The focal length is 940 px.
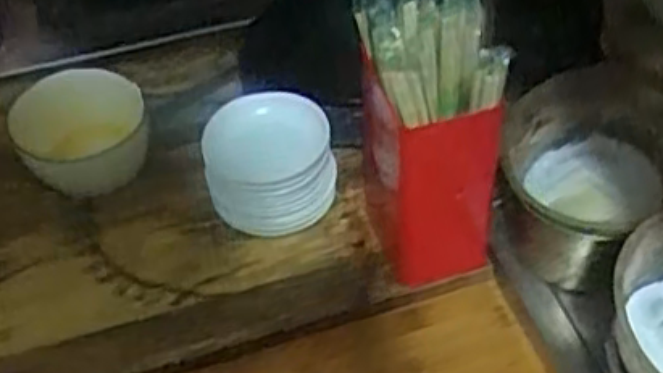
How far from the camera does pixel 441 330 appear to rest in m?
0.693

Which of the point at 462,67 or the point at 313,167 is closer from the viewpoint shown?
the point at 462,67

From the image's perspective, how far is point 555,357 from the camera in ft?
2.288

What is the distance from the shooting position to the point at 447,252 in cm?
69.5

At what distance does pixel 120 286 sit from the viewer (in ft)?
2.366

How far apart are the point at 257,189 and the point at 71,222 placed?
0.157m

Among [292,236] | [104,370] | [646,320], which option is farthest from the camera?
[292,236]

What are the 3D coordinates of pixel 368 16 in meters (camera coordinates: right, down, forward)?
(0.025, -0.109, 0.616)

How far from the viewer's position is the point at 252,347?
0.692 m

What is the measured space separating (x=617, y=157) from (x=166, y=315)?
35.9 cm

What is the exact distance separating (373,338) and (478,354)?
0.078m

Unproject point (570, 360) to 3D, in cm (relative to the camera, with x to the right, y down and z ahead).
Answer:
(17.9, 13.1, 68.7)

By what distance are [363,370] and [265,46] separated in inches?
14.68

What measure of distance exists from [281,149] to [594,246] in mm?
243

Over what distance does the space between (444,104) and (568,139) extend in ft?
0.411

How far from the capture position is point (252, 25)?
0.873 meters

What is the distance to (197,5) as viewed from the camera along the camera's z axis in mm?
824

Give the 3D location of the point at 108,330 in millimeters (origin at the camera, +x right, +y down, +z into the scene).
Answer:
(-160, 104, 698)

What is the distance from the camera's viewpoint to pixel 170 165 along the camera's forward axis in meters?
0.854

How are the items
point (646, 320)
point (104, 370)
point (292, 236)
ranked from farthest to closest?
point (292, 236)
point (104, 370)
point (646, 320)

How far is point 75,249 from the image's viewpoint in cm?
75.0

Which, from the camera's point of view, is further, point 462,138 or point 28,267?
point 28,267

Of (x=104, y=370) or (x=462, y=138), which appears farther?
(x=104, y=370)
